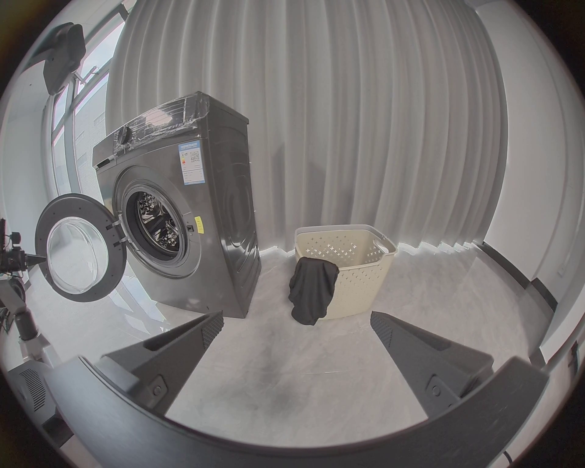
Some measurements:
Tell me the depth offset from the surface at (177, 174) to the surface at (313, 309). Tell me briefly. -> It's 15.7 cm deeper.
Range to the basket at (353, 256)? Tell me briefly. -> Around 78.7 cm.
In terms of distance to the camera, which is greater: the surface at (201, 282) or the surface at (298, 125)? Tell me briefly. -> My answer is the surface at (298, 125).
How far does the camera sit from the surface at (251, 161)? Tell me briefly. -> Around 82.7 cm.
